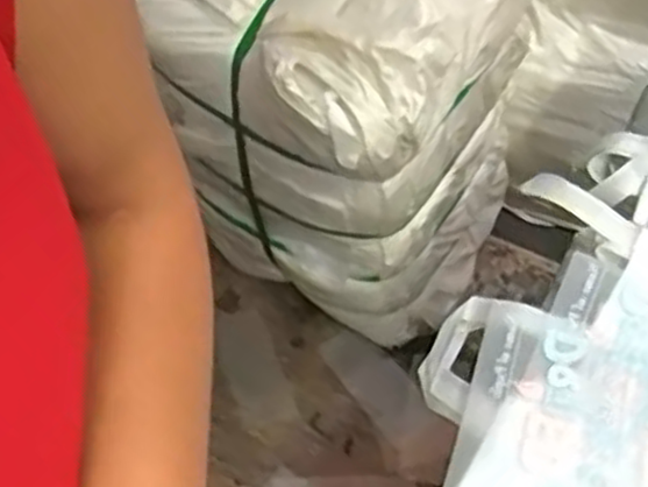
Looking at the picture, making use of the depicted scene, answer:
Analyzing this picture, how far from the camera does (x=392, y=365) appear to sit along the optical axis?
1.51 m

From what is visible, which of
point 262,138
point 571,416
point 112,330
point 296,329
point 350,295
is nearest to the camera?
point 112,330

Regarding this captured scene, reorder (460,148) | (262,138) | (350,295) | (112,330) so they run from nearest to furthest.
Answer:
(112,330), (262,138), (460,148), (350,295)

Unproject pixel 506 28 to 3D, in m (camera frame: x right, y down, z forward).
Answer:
(0.234, -0.277, 1.080)

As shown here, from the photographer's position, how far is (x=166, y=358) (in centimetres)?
38.7

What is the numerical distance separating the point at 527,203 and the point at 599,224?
99.0 centimetres

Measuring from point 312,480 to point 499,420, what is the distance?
841 mm

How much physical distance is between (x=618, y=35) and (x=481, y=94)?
436mm

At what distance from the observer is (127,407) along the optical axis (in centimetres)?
38.3

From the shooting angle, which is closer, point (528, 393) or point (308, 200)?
point (528, 393)

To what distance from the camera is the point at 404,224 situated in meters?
1.19

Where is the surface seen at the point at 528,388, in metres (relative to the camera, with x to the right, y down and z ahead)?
(0.154, 0.110, 0.644)

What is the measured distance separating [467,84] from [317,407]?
2.206 feet

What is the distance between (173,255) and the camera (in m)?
0.38

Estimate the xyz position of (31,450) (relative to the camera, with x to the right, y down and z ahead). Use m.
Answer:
(-0.110, 0.077, 0.309)

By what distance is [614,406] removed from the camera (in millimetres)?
640

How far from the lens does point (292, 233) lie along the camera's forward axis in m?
1.34

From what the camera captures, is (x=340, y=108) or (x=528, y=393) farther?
(x=340, y=108)

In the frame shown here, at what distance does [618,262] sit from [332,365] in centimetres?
87.5

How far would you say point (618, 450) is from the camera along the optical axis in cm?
62.3

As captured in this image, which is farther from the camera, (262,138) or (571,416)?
(262,138)

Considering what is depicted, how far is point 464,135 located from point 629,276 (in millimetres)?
545

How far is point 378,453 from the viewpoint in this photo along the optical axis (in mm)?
1438
